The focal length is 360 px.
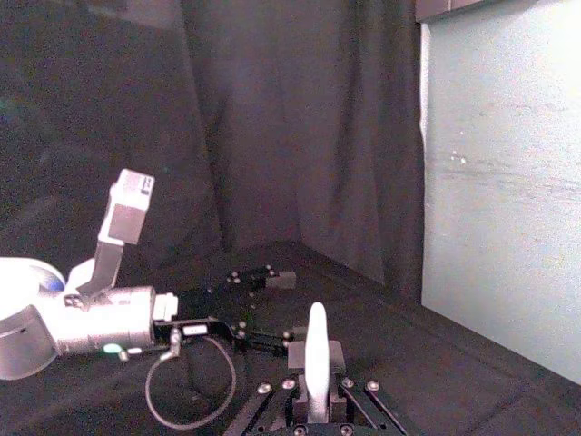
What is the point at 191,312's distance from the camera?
0.353 metres

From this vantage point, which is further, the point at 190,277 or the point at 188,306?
the point at 190,277

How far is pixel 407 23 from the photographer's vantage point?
77.0 cm

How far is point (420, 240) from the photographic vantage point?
0.890 meters

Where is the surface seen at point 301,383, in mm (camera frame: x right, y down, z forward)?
(5, 62, 135)

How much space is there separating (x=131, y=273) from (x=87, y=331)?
47.2 cm

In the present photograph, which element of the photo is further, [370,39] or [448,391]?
[370,39]

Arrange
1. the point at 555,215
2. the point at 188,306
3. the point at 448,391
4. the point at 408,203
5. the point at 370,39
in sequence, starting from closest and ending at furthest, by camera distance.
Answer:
the point at 188,306
the point at 448,391
the point at 555,215
the point at 370,39
the point at 408,203

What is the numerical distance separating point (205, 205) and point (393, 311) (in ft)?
1.525

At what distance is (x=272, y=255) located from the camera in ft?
2.696

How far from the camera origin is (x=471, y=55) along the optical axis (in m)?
0.720

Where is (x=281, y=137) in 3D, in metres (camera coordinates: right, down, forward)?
(-0.018, -0.186, 0.821)

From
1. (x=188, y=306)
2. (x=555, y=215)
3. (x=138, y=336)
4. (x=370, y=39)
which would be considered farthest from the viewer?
(x=370, y=39)

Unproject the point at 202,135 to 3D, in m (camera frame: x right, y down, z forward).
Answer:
(-0.184, -0.176, 0.757)

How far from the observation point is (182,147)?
29.36 inches

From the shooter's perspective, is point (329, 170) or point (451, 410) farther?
point (329, 170)

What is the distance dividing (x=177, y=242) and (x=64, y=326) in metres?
0.486

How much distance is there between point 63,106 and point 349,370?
25.78 inches

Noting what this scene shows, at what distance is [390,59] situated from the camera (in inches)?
31.33

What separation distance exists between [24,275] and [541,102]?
80.2 cm

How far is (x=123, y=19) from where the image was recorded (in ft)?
2.110

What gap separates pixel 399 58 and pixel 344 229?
16.44 inches

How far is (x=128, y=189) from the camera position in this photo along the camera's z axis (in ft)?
0.864
